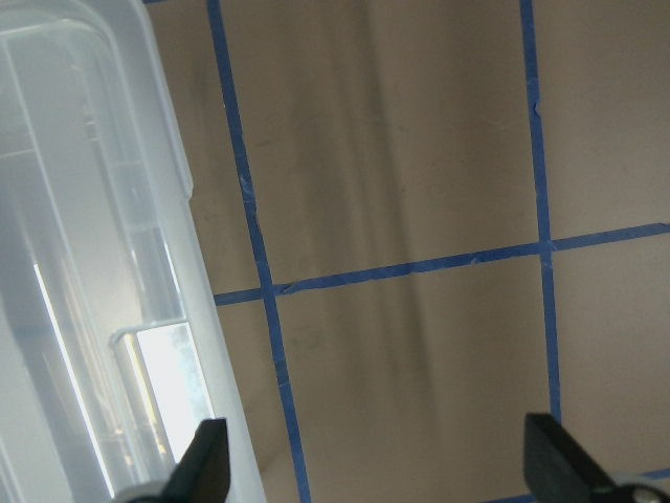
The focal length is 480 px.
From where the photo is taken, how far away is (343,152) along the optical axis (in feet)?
1.286

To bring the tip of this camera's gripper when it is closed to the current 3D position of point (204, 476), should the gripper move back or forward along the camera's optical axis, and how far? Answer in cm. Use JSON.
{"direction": "back", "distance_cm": 4.0}

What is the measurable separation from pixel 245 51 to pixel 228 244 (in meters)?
0.152

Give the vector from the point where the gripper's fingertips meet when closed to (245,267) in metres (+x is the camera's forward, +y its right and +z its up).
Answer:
(0.244, -0.091, 0.044)

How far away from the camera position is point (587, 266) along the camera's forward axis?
0.420m

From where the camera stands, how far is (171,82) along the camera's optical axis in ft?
1.225

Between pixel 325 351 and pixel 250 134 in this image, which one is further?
pixel 325 351

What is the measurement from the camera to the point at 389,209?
0.402 meters

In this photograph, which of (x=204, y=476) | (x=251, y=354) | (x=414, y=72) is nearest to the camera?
(x=204, y=476)

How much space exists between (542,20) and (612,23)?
0.058 metres

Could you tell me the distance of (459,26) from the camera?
379mm

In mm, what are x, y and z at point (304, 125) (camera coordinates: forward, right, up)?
(386, -30, 98)

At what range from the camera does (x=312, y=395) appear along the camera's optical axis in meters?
0.429

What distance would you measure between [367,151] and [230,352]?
20.6 cm

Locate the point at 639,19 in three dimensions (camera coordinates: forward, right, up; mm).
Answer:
(384, 238, 183)

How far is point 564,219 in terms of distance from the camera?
1.350 ft

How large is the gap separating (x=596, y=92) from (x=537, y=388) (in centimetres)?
26.0

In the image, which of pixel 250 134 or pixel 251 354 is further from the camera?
pixel 251 354

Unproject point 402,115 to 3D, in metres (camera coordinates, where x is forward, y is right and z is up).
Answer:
(0.389, 0.049, 0.106)

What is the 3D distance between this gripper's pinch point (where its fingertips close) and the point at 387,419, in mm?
295

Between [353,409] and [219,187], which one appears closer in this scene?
[219,187]

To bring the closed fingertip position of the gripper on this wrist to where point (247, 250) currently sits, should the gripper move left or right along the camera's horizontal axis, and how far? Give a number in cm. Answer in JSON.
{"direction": "left", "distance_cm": 8.9}

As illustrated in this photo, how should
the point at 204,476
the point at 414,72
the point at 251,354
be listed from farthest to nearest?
the point at 251,354
the point at 414,72
the point at 204,476

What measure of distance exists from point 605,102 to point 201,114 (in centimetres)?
32.7

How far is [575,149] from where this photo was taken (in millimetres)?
401

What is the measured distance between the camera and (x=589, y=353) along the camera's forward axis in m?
0.436

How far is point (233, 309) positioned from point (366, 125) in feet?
0.619
